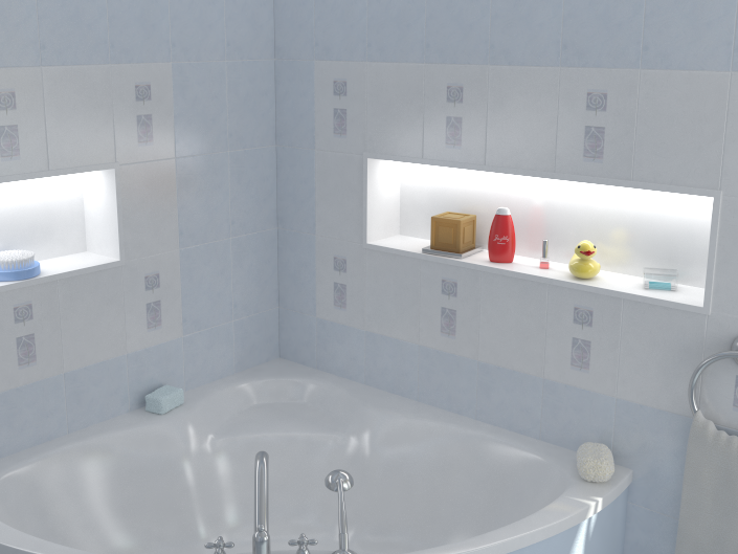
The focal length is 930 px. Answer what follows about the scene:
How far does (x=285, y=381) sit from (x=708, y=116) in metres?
1.87

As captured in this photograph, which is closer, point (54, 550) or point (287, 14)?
point (54, 550)

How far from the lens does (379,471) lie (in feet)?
10.7

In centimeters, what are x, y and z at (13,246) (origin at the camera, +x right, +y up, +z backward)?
(-118, 10, -305)

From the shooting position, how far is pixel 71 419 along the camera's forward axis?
3.12 m

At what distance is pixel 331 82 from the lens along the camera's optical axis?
3402mm

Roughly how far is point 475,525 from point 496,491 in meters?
0.14

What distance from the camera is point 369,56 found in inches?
129

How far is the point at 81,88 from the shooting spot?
2929mm

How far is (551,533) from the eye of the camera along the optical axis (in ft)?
8.55

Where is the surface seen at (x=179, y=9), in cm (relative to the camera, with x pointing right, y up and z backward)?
(-66, 92, -317)

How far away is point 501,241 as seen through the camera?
3.14 m

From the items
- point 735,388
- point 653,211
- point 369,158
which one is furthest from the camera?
point 369,158

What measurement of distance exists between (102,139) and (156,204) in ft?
1.06

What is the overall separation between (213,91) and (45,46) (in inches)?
27.3

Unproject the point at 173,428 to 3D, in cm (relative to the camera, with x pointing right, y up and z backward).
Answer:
(-69, -53, -324)

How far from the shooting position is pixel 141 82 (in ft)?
10.2

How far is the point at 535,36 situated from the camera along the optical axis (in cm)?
284

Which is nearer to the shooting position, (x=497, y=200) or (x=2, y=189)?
(x=2, y=189)

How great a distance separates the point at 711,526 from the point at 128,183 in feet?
6.96

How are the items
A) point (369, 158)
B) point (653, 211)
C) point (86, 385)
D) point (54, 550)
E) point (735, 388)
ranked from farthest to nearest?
point (369, 158) → point (86, 385) → point (653, 211) → point (735, 388) → point (54, 550)

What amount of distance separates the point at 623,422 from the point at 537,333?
382mm
